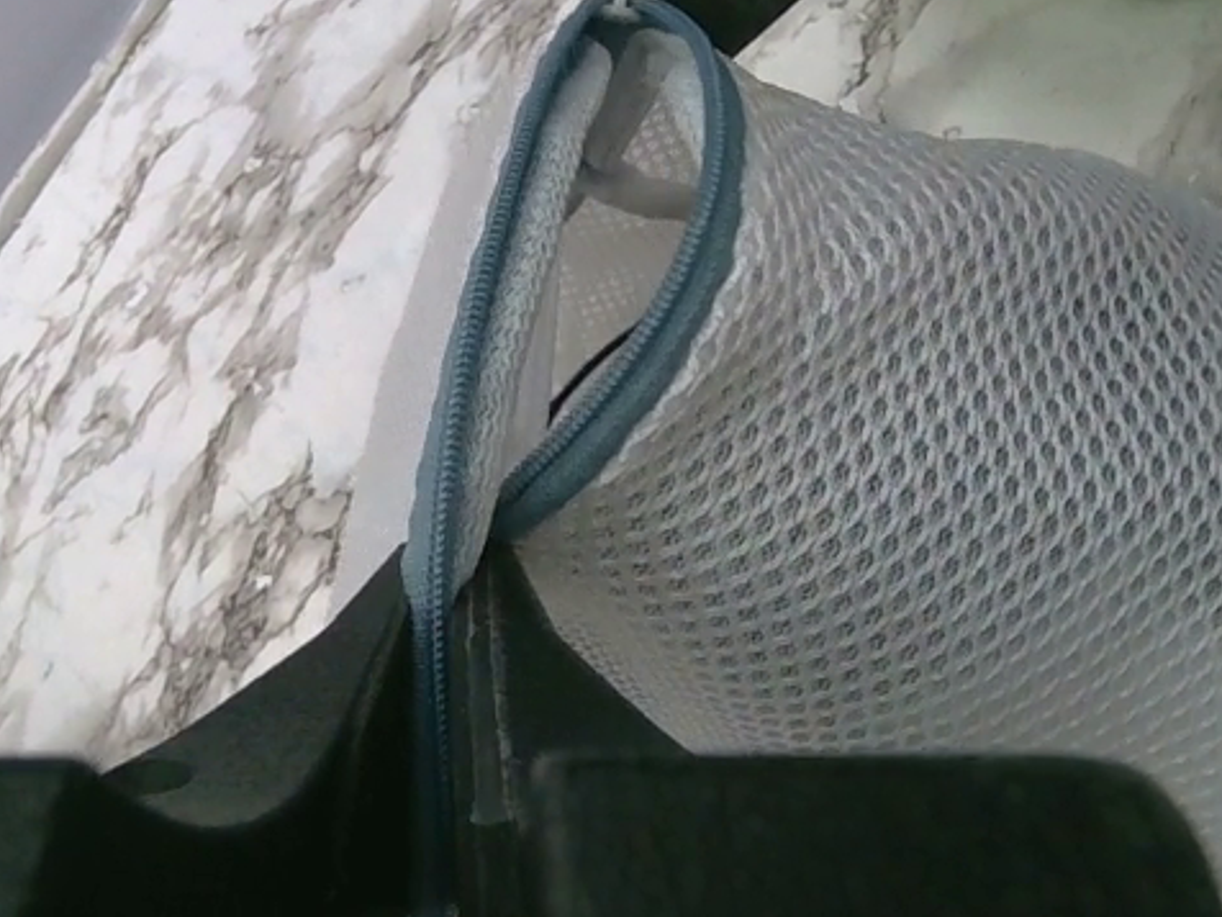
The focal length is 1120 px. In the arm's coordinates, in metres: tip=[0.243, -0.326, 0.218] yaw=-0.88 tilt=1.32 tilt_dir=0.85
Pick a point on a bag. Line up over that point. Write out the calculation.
Bag: at (886, 417)
Where the gripper would land: (843, 731)
Offset right in the picture ~ 0.056 m
Offset up in the picture ~ 0.015 m
Picture right, in the arm's axes = (cos(yaw), sin(yaw)) = (cos(-0.88), sin(-0.88)) = (0.637, -0.771)
Picture up, in the arm's axes = (-sin(yaw), cos(yaw)) = (0.771, 0.637)
Move = offset right * picture right + offset up * picture up = 0.056 * (0.637, -0.771) + 0.015 * (0.771, 0.637) = (0.047, -0.034) m
Target = tip + move = (0.243, -0.326) + (0.047, -0.034) = (0.290, -0.360) m
Distance to move = sqrt(0.047**2 + (-0.034)**2) = 0.058 m
Lined up before the move (within 0.02 m)? 0.058 >= 0.02, so no
